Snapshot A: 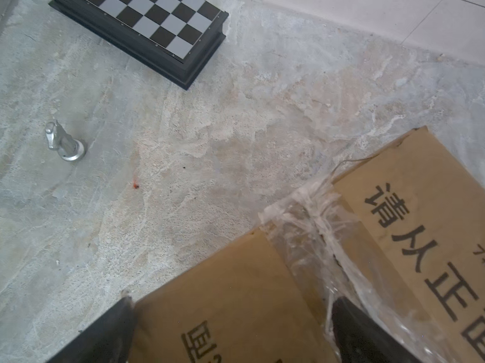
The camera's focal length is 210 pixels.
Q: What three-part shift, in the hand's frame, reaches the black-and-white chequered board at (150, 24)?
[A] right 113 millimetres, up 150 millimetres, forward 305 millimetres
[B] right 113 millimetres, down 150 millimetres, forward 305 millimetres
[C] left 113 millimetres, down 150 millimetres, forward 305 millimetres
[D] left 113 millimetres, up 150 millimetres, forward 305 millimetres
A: [D] left 113 millimetres, up 150 millimetres, forward 305 millimetres
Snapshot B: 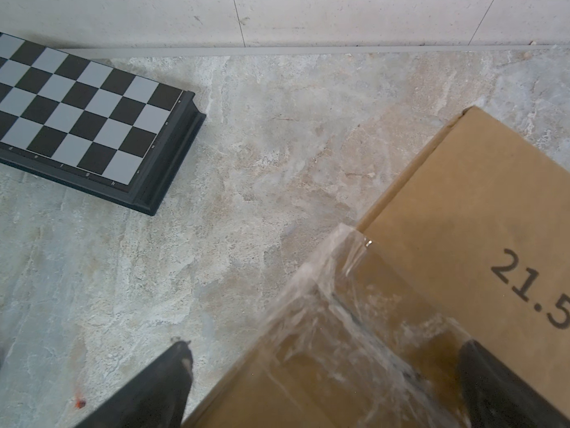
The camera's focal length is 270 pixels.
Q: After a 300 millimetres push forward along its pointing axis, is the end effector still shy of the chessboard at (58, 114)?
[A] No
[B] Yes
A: [A] No
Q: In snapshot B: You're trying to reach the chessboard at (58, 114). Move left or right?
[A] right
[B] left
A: [B] left
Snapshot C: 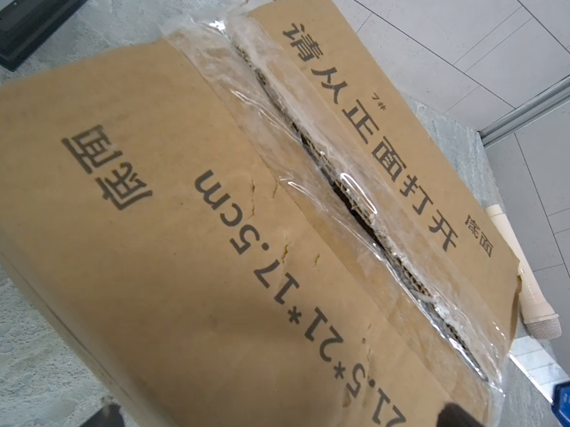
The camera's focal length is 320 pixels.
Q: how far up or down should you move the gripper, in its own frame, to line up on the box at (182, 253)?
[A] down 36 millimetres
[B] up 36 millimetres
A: [B] up 36 millimetres
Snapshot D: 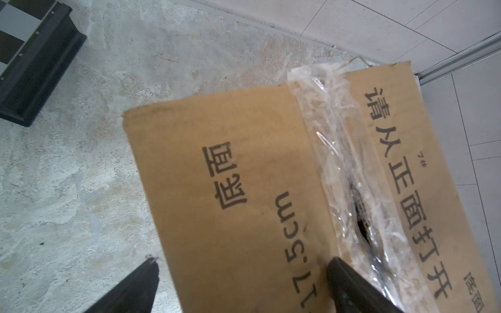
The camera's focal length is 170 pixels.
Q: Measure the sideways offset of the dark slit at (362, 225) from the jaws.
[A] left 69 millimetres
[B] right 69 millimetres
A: [B] right 69 millimetres
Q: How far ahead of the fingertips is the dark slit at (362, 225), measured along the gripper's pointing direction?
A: 12 millimetres
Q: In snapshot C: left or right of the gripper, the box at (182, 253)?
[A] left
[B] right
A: [A] left
